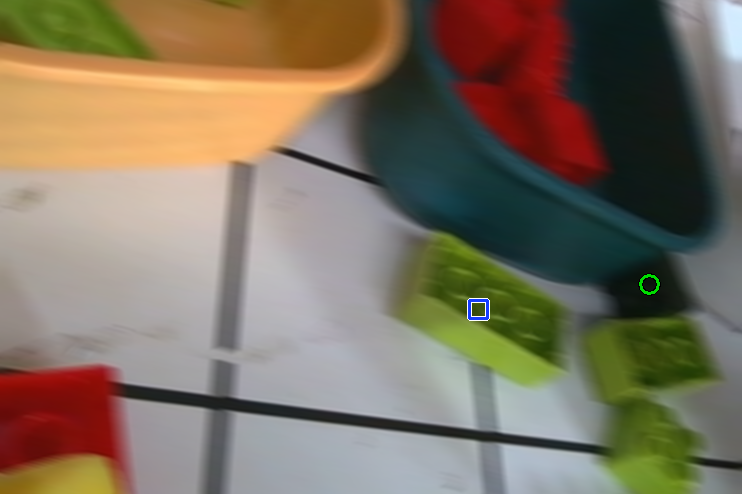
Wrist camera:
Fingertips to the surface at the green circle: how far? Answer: 0.24 meters
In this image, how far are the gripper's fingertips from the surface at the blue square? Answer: 0.16 meters
